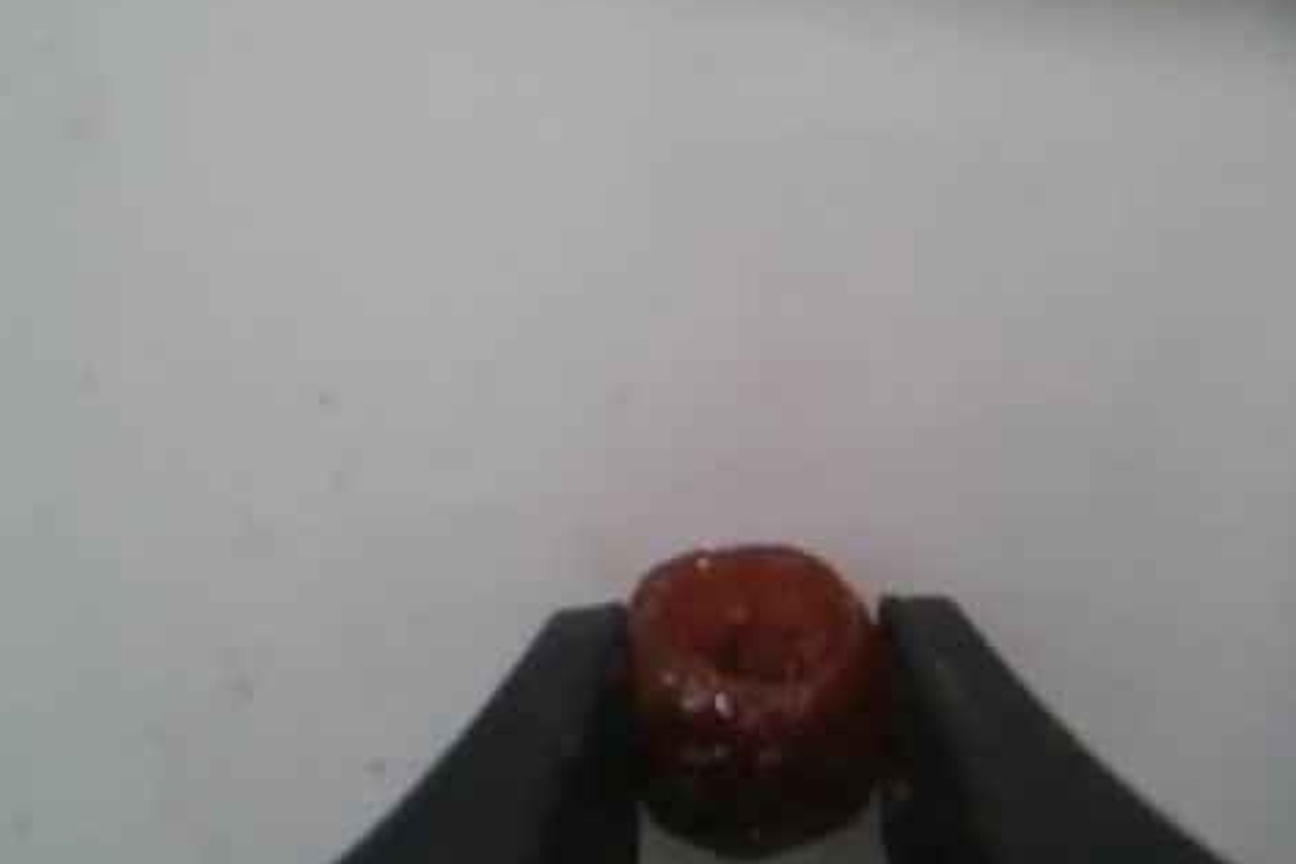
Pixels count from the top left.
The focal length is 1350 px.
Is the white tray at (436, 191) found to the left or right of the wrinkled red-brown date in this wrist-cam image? left
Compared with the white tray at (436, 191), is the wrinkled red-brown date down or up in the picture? down
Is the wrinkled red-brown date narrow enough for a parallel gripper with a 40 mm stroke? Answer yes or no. yes
